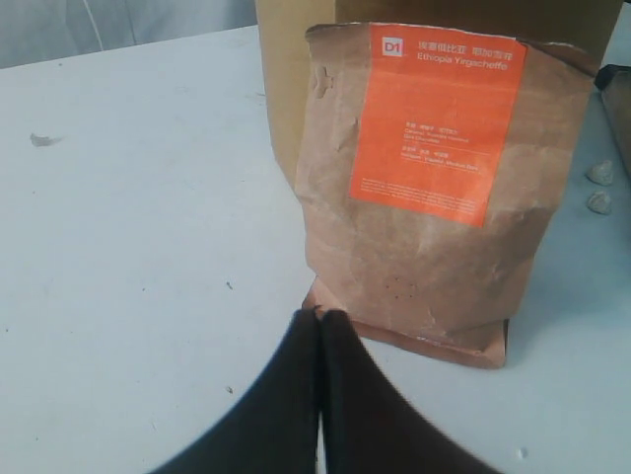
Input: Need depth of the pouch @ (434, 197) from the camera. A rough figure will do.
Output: 25 cm.
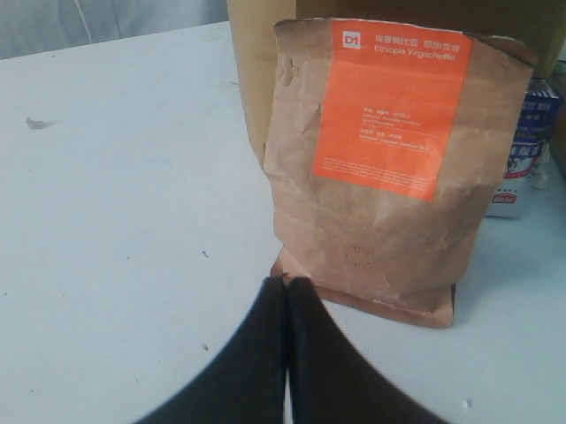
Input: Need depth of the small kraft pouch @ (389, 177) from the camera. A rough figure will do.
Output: 22 cm.
